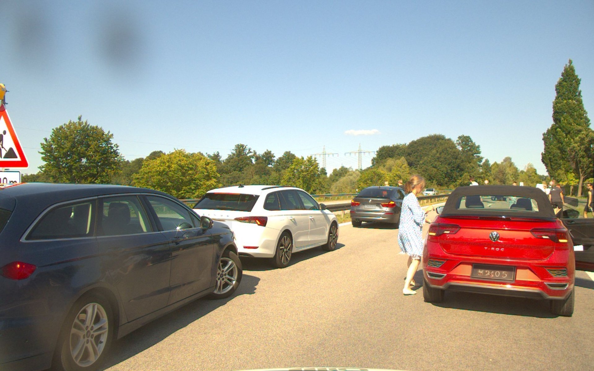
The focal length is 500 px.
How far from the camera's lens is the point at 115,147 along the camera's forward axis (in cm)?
3979

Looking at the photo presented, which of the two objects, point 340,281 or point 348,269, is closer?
point 340,281

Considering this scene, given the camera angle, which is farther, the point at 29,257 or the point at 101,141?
the point at 101,141

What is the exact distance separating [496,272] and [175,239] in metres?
3.69

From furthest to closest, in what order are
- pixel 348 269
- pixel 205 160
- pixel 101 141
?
pixel 205 160 → pixel 101 141 → pixel 348 269

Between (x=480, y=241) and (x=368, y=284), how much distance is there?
7.52 ft

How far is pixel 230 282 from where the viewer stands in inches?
265

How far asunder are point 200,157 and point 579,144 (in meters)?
36.5

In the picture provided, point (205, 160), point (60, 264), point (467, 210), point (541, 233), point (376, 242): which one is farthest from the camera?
point (205, 160)

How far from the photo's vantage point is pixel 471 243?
5888 millimetres

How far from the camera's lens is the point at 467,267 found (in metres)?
5.95

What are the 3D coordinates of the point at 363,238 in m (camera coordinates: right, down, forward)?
(1.77, 1.54, 14.33)

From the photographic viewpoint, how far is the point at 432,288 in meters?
6.13

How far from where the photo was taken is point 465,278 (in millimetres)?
5881

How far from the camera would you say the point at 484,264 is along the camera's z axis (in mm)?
5873

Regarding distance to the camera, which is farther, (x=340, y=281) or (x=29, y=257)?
(x=340, y=281)

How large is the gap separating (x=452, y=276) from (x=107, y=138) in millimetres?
37509

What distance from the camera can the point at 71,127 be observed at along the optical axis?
3791 centimetres

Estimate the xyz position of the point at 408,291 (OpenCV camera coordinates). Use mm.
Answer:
(1523, 1481, 7124)

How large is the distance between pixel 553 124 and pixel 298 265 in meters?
57.3

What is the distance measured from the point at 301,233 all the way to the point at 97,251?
5.96m

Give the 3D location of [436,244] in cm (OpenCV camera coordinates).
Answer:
(165, 73, 613)

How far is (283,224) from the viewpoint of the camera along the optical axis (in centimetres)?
910
